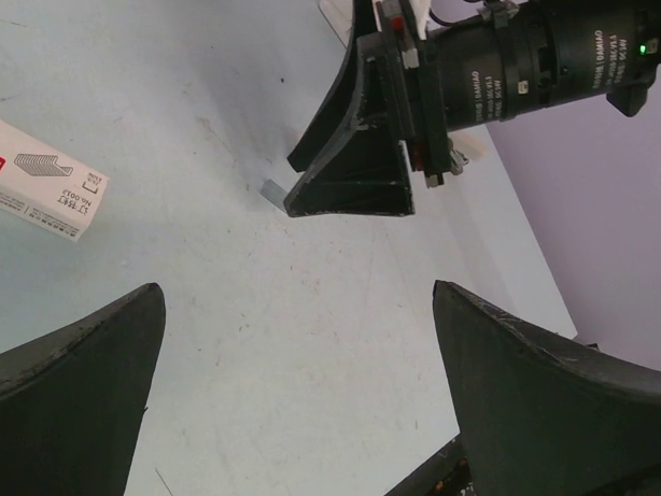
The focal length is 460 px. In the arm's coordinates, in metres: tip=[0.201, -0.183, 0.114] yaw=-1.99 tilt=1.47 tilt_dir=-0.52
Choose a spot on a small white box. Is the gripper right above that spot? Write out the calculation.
Small white box: at (16, 172)
Where the gripper would land: (138, 367)
Error right in the image ≈ -0.078 m
Error up in the image ≈ 0.066 m
Image right, in the arm's axes = (cos(yaw), sin(yaw)) = (cos(-1.99), sin(-1.99)) = (-0.407, -0.913)
Image up, in the arm's axes = (-sin(yaw), cos(yaw)) = (0.913, -0.407)
Move = error right * image right + error up * image up = -0.078 * (-0.407, -0.913) + 0.066 * (0.913, -0.407) = (0.092, 0.044) m
Goal = tip + move = (0.201, -0.183) + (0.092, 0.044) = (0.293, -0.139) m
Length of the move = sqrt(0.092^2 + 0.044^2) = 0.102 m
Lined up (within 0.02 m)? 0.102 >= 0.02, so no
